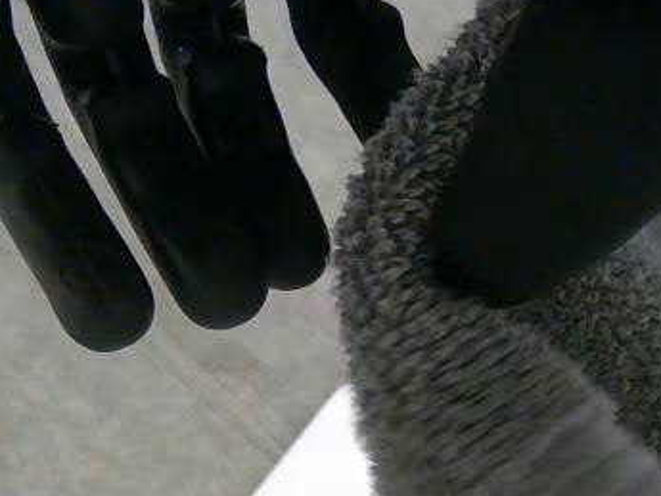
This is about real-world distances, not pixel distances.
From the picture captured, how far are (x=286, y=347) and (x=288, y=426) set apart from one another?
7.7 cm

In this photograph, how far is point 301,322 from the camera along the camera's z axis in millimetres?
748

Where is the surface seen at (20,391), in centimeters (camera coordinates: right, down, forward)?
(-27.0, 12.5, 63.4)

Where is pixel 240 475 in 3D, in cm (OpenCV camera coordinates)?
(-8.6, 21.8, 69.7)

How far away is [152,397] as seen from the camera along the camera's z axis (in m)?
0.678

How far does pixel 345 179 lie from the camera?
0.795 meters

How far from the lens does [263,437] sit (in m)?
0.712

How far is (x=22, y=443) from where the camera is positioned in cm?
62.6

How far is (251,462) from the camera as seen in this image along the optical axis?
703 mm

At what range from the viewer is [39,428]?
0.634m

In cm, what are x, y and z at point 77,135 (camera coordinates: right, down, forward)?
(-23.1, -10.2, 69.4)

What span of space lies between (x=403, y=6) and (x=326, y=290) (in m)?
0.330

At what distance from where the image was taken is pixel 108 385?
26.14 inches

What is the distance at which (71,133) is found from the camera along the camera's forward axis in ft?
2.274
